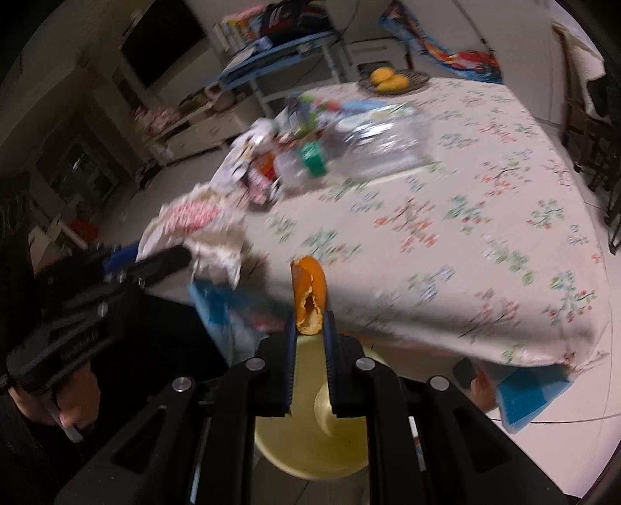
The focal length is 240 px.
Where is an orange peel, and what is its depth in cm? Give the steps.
Pixel: (309, 295)
Edges: (293, 296), (327, 294)
Span in the image = sqrt((327 - 293)^2 + (296 - 294)^2) = 34 px
Real span ≈ 2.0 cm
Depth = focal length * real span / span in the image = 240 * 2.0 / 34 = 14.1 cm
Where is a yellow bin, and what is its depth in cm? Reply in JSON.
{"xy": [311, 439], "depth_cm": 35.8}
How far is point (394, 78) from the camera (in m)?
0.318
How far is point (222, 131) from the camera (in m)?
1.520
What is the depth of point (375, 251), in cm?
16.8
